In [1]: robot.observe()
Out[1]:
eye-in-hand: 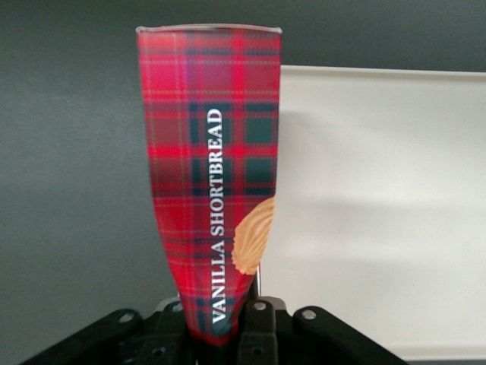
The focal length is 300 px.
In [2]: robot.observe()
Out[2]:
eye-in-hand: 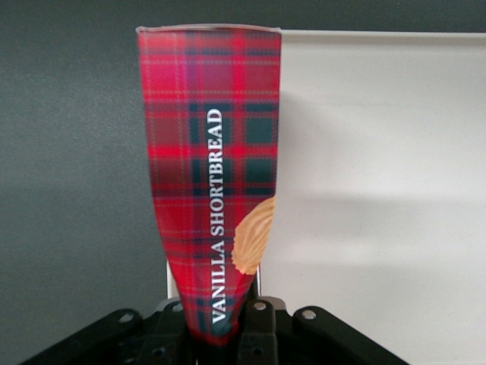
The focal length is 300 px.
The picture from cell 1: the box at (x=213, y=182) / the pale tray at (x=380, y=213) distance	23.2 cm
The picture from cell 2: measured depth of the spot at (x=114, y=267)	22.7 cm
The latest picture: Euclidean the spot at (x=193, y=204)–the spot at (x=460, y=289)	25.4 cm
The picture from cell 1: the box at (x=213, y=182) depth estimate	8.8 cm
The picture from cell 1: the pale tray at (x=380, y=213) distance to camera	27.4 cm
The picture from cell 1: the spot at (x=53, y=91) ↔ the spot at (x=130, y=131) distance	7.2 cm
